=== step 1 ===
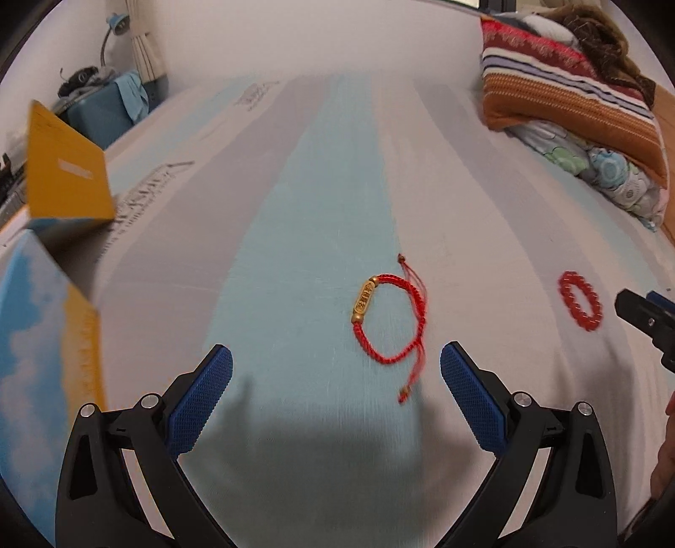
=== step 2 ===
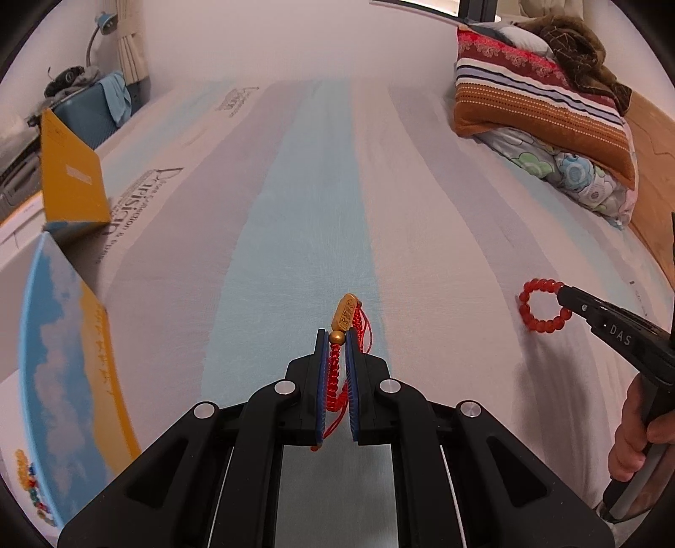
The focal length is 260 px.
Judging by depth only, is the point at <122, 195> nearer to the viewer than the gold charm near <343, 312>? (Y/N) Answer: N.
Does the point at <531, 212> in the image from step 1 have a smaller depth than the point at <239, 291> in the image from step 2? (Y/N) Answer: N.
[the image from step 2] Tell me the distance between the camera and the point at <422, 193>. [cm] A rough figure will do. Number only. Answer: 38
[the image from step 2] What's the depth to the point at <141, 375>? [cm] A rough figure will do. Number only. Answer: 17
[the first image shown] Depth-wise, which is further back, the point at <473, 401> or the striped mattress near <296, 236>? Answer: striped mattress near <296, 236>
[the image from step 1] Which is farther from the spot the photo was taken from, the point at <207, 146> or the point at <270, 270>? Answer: point at <207, 146>
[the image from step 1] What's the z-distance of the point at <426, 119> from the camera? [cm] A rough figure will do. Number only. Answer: 53
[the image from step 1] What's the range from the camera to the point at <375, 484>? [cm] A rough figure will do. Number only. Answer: 11
